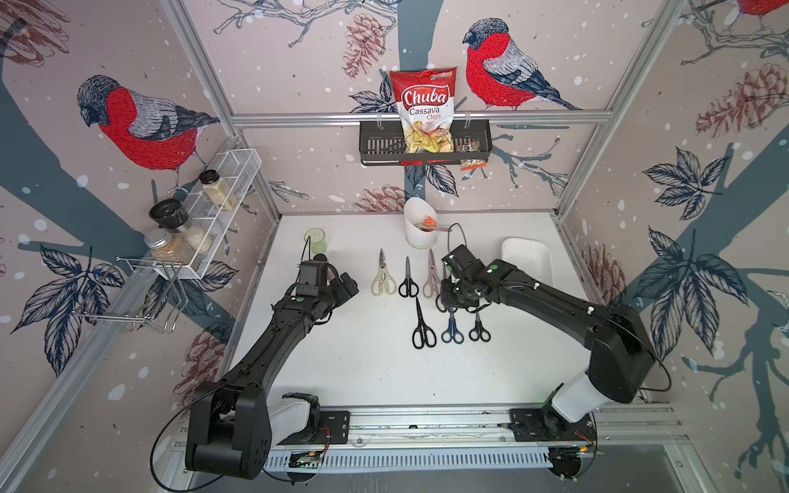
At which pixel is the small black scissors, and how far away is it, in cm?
(409, 288), 100.2 cm
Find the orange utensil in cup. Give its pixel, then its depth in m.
(429, 224), 1.096 m
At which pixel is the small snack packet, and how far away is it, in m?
(466, 164), 0.911 m
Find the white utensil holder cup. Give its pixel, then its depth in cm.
(421, 221), 112.9 cm
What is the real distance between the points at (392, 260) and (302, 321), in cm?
53.7
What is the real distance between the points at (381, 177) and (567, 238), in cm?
78.8
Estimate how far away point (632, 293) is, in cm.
89.8
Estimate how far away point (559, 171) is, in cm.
116.8
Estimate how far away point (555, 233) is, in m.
1.179
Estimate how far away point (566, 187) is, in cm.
118.8
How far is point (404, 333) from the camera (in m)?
0.911
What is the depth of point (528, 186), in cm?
121.7
